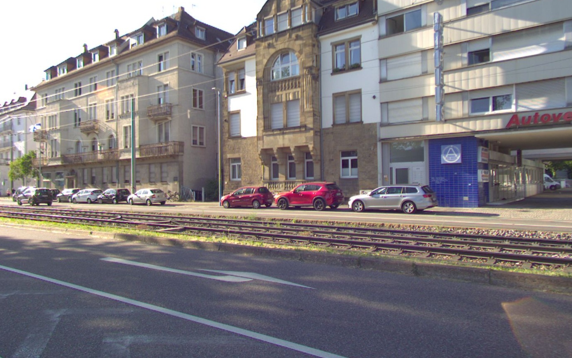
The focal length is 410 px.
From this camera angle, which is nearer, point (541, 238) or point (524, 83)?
point (541, 238)

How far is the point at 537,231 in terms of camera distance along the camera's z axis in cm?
1310

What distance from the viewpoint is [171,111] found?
130 ft

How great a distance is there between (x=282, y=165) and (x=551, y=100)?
16872mm

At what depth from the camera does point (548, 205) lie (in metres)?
25.2

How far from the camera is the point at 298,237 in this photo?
12299 millimetres

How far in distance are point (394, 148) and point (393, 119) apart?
5.97 feet

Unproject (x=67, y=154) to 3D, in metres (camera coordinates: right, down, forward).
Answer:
(-28.56, -3.03, 51.77)

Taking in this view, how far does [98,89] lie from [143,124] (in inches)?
430

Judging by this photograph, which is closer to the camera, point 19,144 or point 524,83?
point 524,83

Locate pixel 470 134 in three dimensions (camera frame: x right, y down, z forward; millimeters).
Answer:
(10224, -2434, 23894)

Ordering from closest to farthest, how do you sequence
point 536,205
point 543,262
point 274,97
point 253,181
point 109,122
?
point 543,262 → point 536,205 → point 274,97 → point 253,181 → point 109,122

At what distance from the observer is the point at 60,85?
53.1m

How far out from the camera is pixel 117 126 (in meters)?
45.0

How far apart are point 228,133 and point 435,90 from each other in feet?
57.3

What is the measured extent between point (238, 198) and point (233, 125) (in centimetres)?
884

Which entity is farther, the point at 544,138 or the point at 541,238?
the point at 544,138

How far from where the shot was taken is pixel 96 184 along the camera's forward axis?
47.8m

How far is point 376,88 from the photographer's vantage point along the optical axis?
27475mm

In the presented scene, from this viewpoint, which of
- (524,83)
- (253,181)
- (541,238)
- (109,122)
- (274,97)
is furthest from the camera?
(109,122)

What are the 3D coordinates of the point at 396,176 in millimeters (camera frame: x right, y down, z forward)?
(6988, -133, 27048)

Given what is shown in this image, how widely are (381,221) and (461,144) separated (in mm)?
10047

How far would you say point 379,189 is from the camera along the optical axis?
22.8 meters
